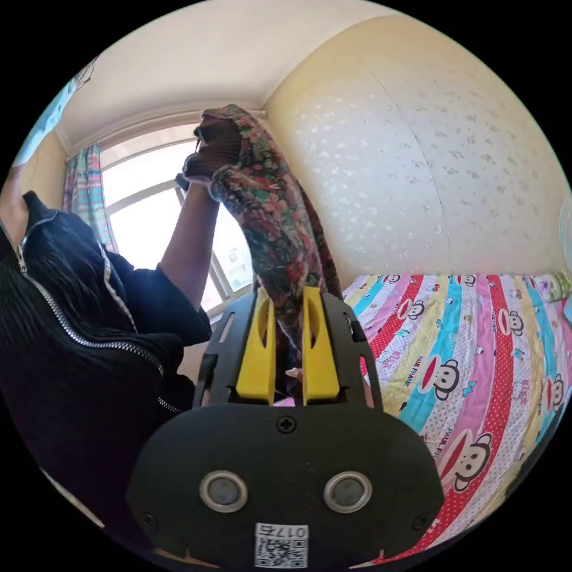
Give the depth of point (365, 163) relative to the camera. Roughly 111.1 cm
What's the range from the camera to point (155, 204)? Roughly 120.6 cm
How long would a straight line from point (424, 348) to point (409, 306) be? Roughly 39.0 cm
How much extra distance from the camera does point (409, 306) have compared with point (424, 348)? Roughly 32.4 cm
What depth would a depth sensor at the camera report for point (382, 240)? Roughly 134.3 cm
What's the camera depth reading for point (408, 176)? Roughly 90.6 cm
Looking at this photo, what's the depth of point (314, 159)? Roughly 143.5 cm
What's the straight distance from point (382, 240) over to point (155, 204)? Roughly 210.5 cm
